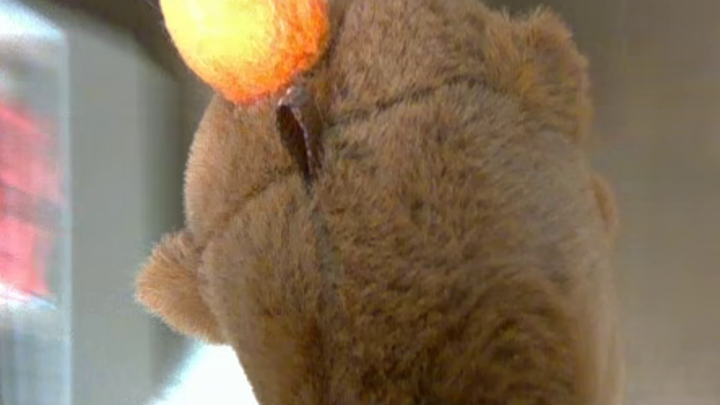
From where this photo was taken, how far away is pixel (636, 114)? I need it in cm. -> 29.4 cm, roughly.
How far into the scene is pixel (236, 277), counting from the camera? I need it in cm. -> It's 7.1 cm away.
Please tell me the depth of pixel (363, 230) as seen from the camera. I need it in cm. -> The depth is 7.0 cm.
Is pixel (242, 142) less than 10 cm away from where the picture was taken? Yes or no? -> Yes.
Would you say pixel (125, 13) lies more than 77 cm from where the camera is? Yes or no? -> No.
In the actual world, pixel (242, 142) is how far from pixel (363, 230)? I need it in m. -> About 0.023 m.
